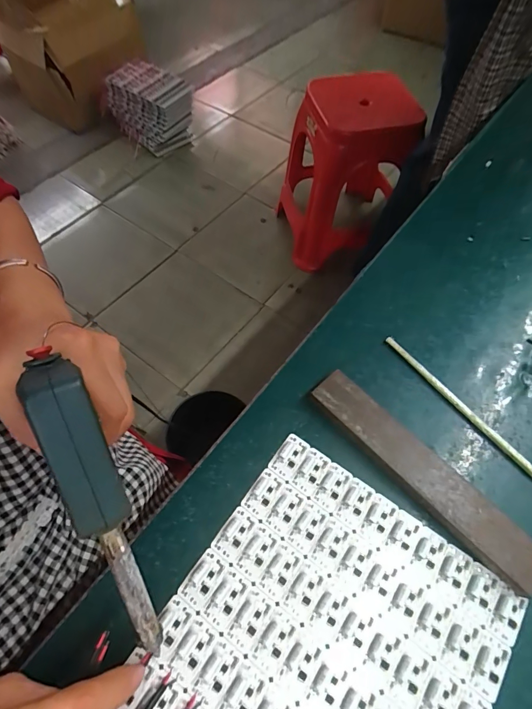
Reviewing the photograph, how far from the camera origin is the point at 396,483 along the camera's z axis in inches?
11.22

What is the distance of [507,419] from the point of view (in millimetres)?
320

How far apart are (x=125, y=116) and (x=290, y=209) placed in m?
0.74

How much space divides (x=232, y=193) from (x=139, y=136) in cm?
44.9

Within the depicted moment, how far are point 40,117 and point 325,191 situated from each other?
126.3 cm

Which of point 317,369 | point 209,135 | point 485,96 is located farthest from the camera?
point 209,135

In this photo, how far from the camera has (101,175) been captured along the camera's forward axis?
1.48 metres

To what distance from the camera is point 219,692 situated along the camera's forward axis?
0.726ft

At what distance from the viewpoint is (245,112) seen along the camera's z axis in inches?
65.37

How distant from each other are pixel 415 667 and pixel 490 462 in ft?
0.52

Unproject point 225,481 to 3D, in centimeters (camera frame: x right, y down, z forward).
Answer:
(-3.1, 9.9, 28.6)

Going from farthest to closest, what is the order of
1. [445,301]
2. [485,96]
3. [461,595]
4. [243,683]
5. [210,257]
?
[210,257]
[485,96]
[445,301]
[461,595]
[243,683]

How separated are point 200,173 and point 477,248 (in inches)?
49.25

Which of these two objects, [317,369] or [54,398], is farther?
[317,369]

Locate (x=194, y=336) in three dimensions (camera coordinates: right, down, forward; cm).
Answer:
(-22.3, -5.4, 116.0)

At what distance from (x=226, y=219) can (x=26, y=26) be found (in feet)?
2.86

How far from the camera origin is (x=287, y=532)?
0.27 meters

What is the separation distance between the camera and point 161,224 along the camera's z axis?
4.429 ft

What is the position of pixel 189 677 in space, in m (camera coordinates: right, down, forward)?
(-0.048, 0.201, 0.224)

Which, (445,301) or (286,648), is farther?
(445,301)

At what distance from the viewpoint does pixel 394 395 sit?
1.076 feet

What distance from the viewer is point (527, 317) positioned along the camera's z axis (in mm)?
368

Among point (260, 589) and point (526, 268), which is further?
point (526, 268)
